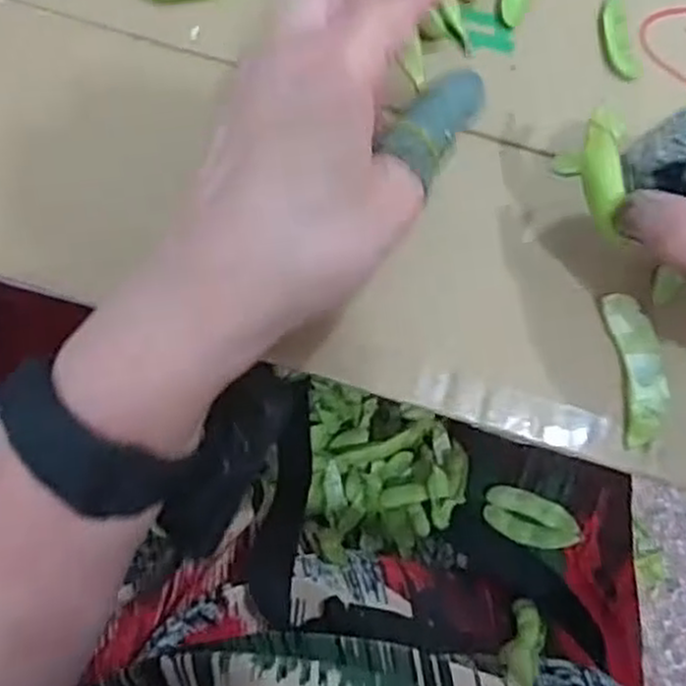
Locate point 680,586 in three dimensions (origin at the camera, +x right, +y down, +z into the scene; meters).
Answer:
(0.425, 0.297, 1.009)

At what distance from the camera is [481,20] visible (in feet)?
1.015

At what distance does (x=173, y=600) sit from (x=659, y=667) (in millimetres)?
793

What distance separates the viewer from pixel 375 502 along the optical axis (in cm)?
53.0

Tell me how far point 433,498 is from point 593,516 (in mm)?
102

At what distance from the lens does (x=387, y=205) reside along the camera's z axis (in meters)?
0.227

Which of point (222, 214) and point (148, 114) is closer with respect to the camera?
point (222, 214)

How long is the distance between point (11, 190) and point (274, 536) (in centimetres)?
22.0

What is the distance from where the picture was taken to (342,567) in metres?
0.463

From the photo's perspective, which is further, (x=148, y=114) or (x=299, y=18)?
(x=148, y=114)

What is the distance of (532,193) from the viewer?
0.310 m

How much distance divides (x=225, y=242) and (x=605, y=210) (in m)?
0.131

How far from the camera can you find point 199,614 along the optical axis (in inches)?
16.47

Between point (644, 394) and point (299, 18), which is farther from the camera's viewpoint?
point (644, 394)

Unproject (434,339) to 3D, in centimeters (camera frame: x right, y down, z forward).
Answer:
(3.7, -0.4, 30.8)

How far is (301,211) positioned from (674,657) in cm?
99.2

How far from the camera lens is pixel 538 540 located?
1.635 feet

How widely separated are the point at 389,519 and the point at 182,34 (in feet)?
1.115

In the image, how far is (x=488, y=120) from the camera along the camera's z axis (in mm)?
309

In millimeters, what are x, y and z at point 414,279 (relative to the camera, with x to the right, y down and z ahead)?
(29, -28, 308)

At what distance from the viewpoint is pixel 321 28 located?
221 millimetres
